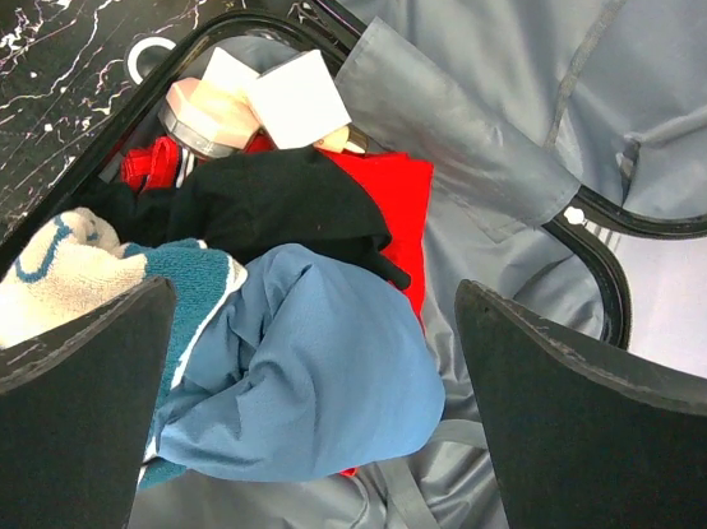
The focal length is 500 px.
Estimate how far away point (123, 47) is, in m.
0.45
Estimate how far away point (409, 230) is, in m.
0.42
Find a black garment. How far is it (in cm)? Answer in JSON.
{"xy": [250, 204], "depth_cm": 30.2}
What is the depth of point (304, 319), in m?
0.24
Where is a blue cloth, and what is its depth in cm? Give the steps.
Position in the image: (312, 381)
Edge pixels: (296, 479), (302, 247)
Apparent size = sqrt((302 - 296)^2 + (479 - 247)^2) = 232 px
Physical size ≈ 12.3 cm
Depth = focal length * physical size / apparent size = 500 * 12.3 / 232 = 26.5 cm
